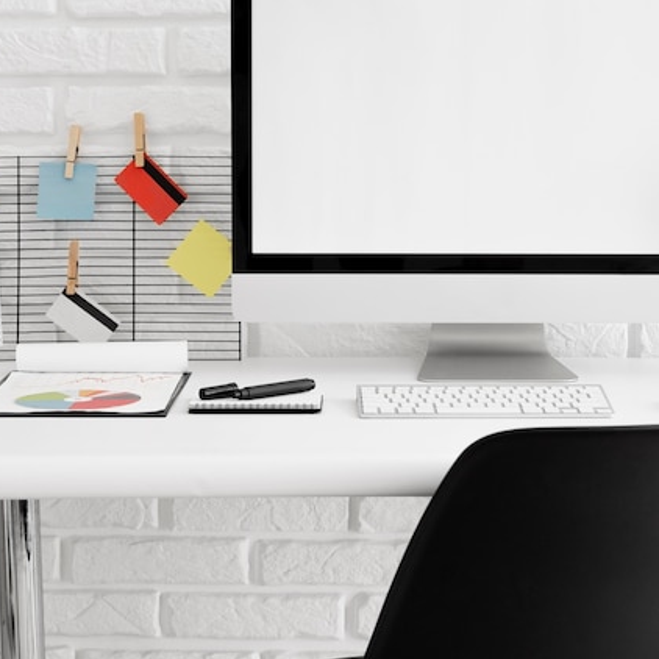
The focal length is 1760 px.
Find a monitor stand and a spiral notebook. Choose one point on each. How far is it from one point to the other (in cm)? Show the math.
Monitor stand: pixel (491, 355), depth ~ 214.3 cm
Spiral notebook: pixel (261, 405), depth ~ 194.1 cm
Offset across the image ~ 28.3 cm
Depth offset = 214.3 - 194.1 = 20.2 cm
Total distance = sqrt(offset across the image**2 + depth offset**2) = sqrt(28.3**2 + 20.2**2) = 34.8 cm
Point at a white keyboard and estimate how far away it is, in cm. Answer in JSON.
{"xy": [483, 402], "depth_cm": 192.4}
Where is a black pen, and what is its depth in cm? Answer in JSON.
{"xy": [256, 389], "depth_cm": 199.7}
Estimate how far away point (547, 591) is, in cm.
157.1
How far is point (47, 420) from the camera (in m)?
1.893
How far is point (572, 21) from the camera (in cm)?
205.3
